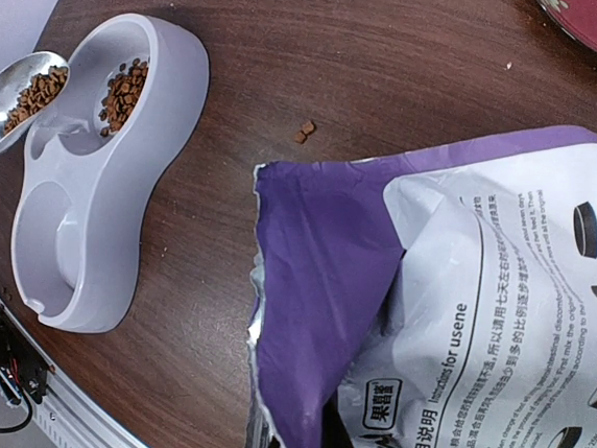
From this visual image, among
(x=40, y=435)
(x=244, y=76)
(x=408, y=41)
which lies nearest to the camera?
(x=408, y=41)

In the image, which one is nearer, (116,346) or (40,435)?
(116,346)

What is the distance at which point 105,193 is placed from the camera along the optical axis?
244mm

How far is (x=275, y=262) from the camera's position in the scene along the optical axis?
8.0cm

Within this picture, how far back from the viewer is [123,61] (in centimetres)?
29.0

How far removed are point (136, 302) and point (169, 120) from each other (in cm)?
15.7

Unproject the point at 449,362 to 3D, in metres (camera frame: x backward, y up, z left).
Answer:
(-0.084, -0.037, -0.040)

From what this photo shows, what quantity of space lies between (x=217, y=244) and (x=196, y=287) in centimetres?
3.9

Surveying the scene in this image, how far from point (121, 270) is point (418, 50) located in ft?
0.938

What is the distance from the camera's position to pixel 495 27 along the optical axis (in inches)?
7.99

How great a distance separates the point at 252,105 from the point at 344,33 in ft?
0.294

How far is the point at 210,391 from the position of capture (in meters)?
0.257

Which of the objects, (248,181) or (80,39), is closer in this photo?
(248,181)

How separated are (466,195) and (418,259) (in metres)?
0.030

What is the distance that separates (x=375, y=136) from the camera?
0.747ft

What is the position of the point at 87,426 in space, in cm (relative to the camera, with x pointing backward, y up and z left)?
(-30.3, -22.7, 23.8)

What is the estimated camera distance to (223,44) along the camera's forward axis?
0.269 meters

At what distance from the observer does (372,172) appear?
125 millimetres

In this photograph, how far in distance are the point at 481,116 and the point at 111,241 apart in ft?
0.950

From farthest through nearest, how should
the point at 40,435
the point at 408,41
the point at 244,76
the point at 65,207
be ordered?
the point at 40,435 > the point at 65,207 > the point at 244,76 > the point at 408,41

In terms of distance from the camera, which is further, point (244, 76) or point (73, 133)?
point (73, 133)

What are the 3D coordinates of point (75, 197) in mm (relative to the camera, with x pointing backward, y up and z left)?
(-244, 21, 178)

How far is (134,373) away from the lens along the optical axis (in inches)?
11.11
